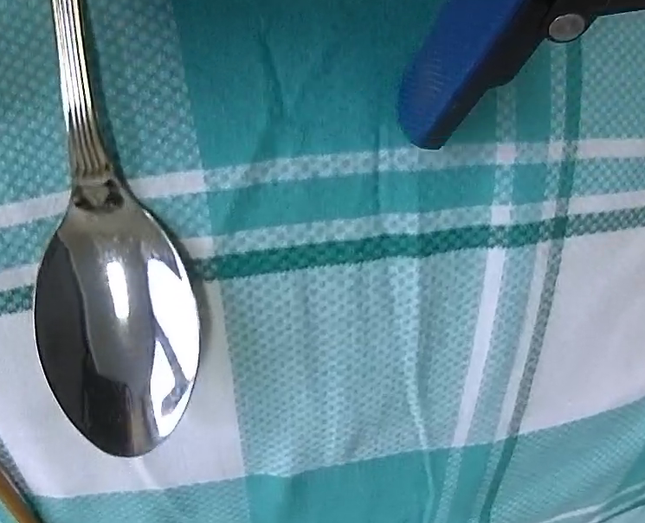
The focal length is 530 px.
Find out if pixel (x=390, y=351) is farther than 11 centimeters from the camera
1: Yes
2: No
1
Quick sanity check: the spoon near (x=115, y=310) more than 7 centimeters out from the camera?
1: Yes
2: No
1
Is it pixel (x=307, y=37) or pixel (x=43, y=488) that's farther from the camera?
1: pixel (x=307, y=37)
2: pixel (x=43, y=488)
2
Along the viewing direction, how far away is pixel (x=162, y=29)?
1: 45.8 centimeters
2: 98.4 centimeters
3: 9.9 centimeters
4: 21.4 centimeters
3
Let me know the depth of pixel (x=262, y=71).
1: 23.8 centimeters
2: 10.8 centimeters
2
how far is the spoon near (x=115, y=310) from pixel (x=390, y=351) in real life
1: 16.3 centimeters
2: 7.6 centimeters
2
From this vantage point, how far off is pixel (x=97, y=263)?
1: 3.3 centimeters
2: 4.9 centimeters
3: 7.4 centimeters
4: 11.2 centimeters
4
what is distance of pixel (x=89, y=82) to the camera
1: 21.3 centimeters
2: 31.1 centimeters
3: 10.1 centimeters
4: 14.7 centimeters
3
